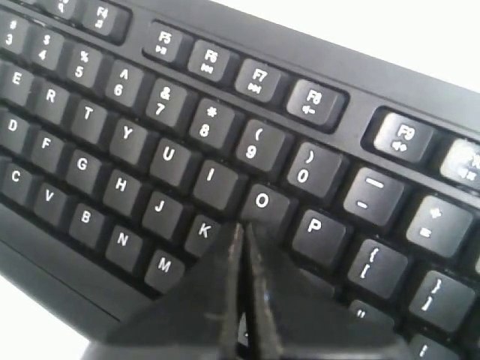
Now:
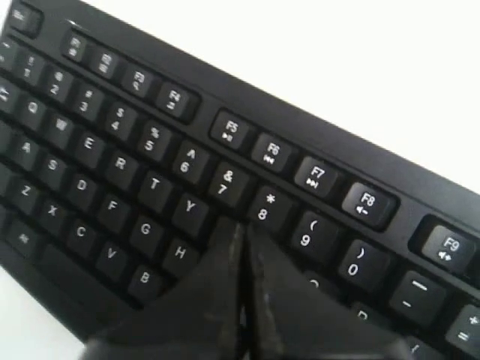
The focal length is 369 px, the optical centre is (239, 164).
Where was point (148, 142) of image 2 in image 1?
[78, 68]
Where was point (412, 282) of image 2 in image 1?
[367, 180]
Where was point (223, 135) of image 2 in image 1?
[157, 48]
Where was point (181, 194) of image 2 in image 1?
[118, 121]
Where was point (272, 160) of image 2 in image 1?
[211, 69]
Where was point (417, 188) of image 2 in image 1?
[366, 78]
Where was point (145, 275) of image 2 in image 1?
[86, 216]
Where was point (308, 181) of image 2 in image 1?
[250, 86]
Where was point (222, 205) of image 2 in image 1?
[162, 128]
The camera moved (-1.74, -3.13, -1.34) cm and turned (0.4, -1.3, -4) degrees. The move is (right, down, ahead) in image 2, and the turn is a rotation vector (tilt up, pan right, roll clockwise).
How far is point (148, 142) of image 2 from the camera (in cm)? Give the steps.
Match in image 1: (78, 68)
Lens distortion: small
Corrected for the turn = (78, 68) rotated by (-0.4, 1.3, 4) degrees = (95, 61)
Disparity in y = 61 - 142 = -81 px
Pixels from centre = 61 - 164 = -103 px
Depth = (focal length · move down - pixels from centre · move ahead) / disparity = (369 · (-3.13) - (-103) · (-1.34)) / (-81) = (-1154.97 - 138.02) / (-81) = -1292.99 / (-81) = 16.0 cm
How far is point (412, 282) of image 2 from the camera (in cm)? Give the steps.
Match in image 1: (367, 180)
Lens distortion: small
Corrected for the turn = (367, 180) rotated by (-0.4, 1.3, 4) degrees = (375, 192)
Disparity in y = 192 - 282 = -90 px
Pixels from centre = 192 - 164 = 28 px
Depth = (focal length · move down - pixels from centre · move ahead) / disparity = (369 · (-3.13) - 28 · (-1.34)) / (-90) = (-1154.97 - (-37.52)) / (-90) = -1117.45 / (-90) = 12.4 cm
